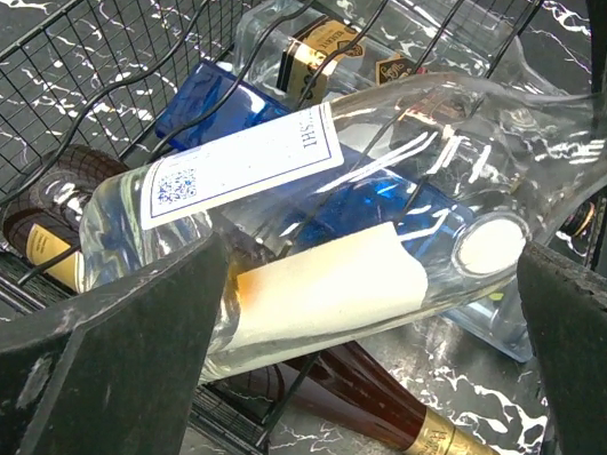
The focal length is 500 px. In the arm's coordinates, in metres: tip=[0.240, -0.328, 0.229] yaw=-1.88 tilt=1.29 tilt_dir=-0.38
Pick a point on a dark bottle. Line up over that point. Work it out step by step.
Dark bottle: pixel (42, 215)
Spot straight below the gripper: (301, 336)
Error right in the picture ≈ -0.147 m
Error up in the picture ≈ 0.050 m
Picture right, in the arm's axes = (cos(yaw), sin(yaw)) = (cos(-1.88), sin(-1.88)) = (-0.304, -0.953)
Picture up, in the arm's axes = (-sin(yaw), cos(yaw)) = (0.953, -0.304)
Move = error right · picture right + error up · picture up = -0.147 · (-0.304, -0.953) + 0.050 · (0.953, -0.304) = (0.092, 0.125) m
Goal = tip + move = (0.240, -0.328) + (0.092, 0.125) = (0.332, -0.203) m
Distance to move = √(0.092² + 0.125²) = 0.155 m
Already lined up (within 0.02 m)? 0.155 ≥ 0.02, so no
